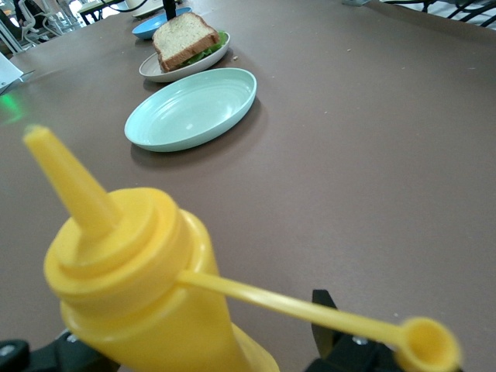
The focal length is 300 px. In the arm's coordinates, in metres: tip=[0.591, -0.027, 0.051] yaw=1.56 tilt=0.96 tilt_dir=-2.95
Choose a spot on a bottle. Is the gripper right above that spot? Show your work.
Bottle: pixel (132, 279)
Where the gripper would land: (257, 333)
Gap right in the image ~ 0.006 m, ignoring height (the point only appears left of the landing spot because of the viewpoint)
Gap up in the image ~ -0.040 m, ignoring height (the point only appears above the landing spot because of the viewpoint)
Image right, in the arm's axes = (cos(yaw), sin(yaw)) = (cos(1.56), sin(1.56)) = (0.011, 1.000)
Image up, in the arm's axes = (-sin(yaw), cos(yaw)) = (-1.000, 0.011)
Move = gap right * image right + gap up * image up = 0.006 * (0.011, 1.000) + (-0.040) * (-1.000, 0.011) = (0.040, 0.006) m
Target = tip + move = (0.591, -0.027) + (0.040, 0.006) = (0.631, -0.021) m
Distance to move = sqrt(0.040**2 + 0.006**2) = 0.040 m
Lined up (within 0.02 m)? 0.040 >= 0.02, so no
